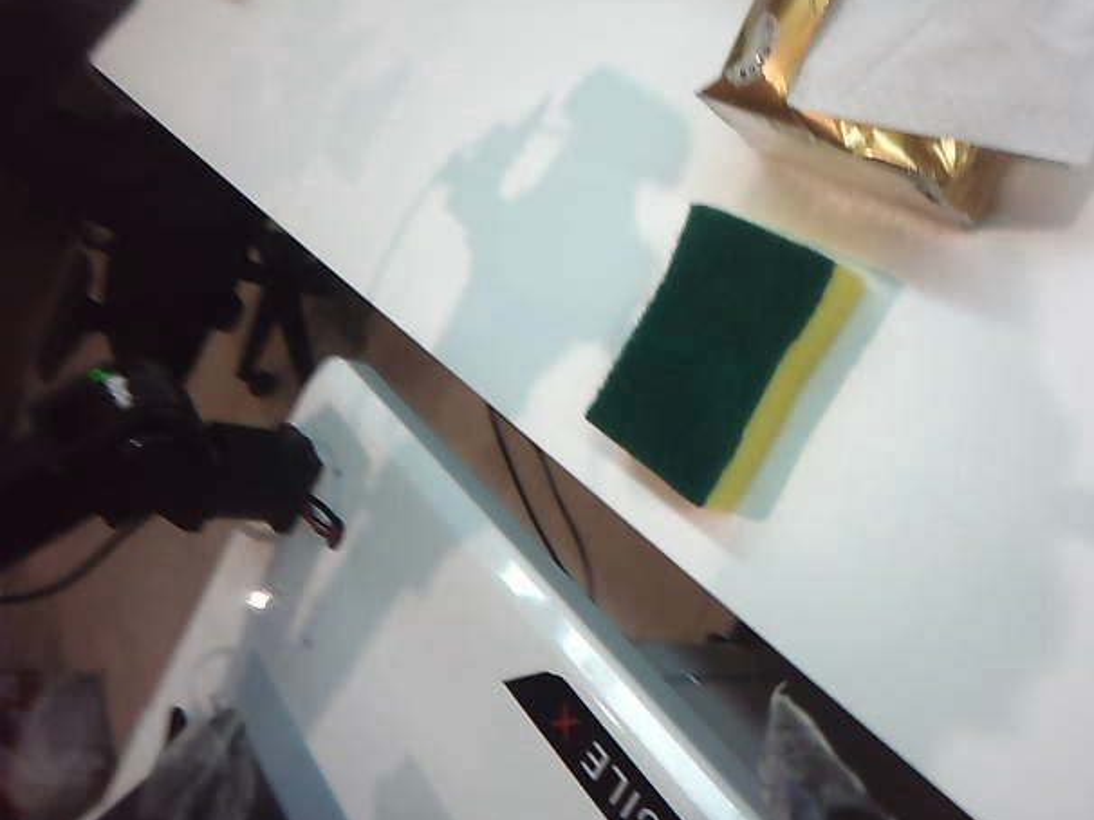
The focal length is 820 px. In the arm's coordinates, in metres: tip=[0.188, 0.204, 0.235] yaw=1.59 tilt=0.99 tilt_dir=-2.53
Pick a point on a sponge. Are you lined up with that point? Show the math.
Sponge: pixel (748, 307)
Going straight down, the gripper lands at: (1014, 636)
Offset right in the image ≈ -0.072 m
Offset up in the image ≈ 0.112 m
Image right, in the arm's axes = (cos(yaw), sin(yaw)) = (cos(1.59), sin(1.59)) = (-0.019, 1.000)
Image up, in the arm's axes = (-sin(yaw), cos(yaw)) = (-1.000, -0.019)
Move = offset right · image right + offset up · image up = -0.072 · (-0.019, 1.000) + 0.112 · (-1.000, -0.019) = (-0.111, -0.074) m
Goal = tip + move = (0.188, 0.204) + (-0.111, -0.074) = (0.077, 0.130) m
Distance to move = √((-0.111)² + (-0.074)²) = 0.133 m
Lined up (within 0.02 m)? 0.133 ≥ 0.02, so no
